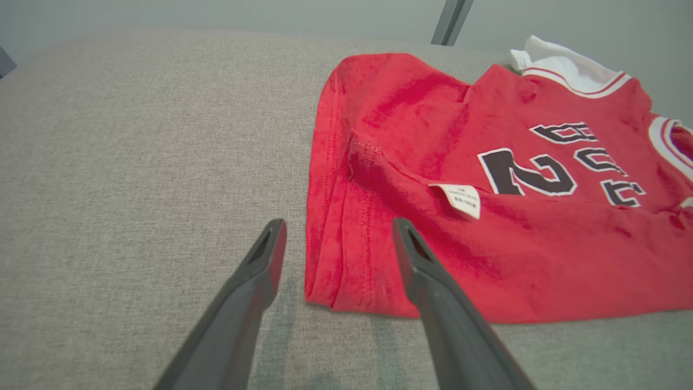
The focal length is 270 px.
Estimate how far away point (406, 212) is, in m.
0.15
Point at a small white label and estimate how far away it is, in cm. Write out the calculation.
Pixel: (459, 198)
Opposite edges: (436, 183), (480, 206)
Size in pixels = sqrt((480 - 436)^2 + (206 - 183)^2) = 50 px
Real size: about 2.9 cm
Depth = focal length * real size / size in pixels = 270 * 2.9 / 50 = 15.7 cm
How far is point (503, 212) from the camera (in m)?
0.17
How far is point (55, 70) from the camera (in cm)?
23.8
